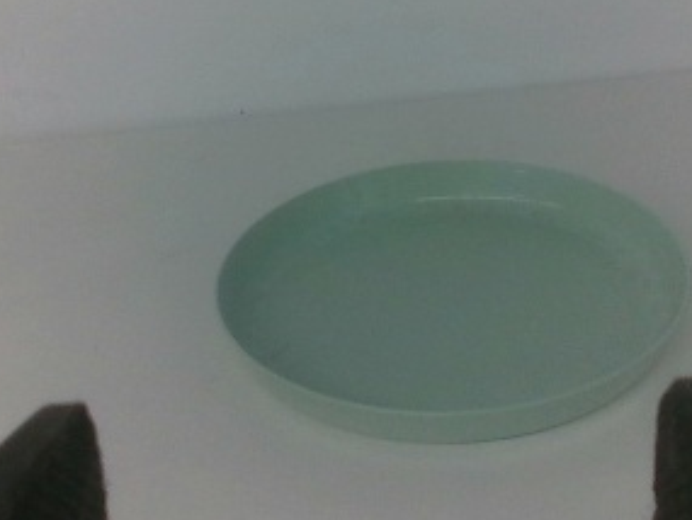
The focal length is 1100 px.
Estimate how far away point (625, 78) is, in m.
0.67
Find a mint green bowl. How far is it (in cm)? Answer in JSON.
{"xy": [455, 290], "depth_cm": 46.8}
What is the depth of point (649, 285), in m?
0.45
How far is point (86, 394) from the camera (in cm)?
42.7
